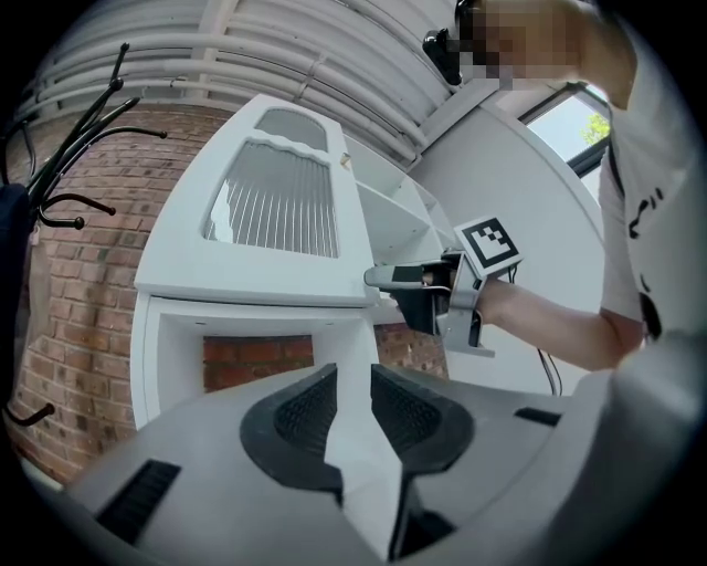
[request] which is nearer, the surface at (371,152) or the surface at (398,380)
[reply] The surface at (398,380).
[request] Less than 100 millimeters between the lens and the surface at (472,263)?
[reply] No.
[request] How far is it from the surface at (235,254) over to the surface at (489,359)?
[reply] 948 millimeters.
